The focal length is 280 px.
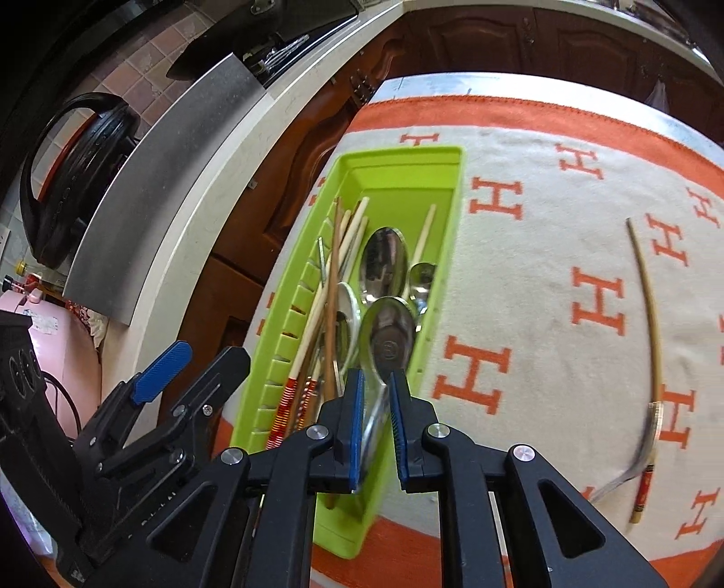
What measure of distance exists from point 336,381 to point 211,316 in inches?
7.29

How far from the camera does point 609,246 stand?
0.519ft

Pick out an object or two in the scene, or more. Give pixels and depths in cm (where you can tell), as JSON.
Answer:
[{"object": "towel", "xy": [543, 272], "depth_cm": 17.6}, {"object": "dark brown chopstick", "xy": [333, 290], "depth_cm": 19.5}, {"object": "fork", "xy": [634, 466]}, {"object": "lime green utensil tray", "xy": [398, 156], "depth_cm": 21.4}]

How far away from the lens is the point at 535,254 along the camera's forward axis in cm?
18.2

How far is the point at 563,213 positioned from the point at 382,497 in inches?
10.31

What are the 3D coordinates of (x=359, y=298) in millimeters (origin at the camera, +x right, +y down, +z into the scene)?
(-11, -9, 218)

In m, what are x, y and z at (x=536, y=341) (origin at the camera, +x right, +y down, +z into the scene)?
(0.109, 0.021, 0.164)

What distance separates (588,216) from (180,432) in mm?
298

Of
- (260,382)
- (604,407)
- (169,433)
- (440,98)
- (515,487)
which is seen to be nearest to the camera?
(515,487)

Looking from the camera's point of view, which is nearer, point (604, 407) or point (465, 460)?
point (465, 460)

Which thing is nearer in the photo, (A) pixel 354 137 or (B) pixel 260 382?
(B) pixel 260 382

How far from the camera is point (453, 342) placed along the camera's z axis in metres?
0.187

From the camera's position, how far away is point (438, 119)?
270mm

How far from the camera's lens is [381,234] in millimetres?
202

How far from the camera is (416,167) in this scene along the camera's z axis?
0.712 feet

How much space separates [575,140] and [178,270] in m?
0.418

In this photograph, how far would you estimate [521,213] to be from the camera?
0.196 m

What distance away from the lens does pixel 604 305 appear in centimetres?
14.9
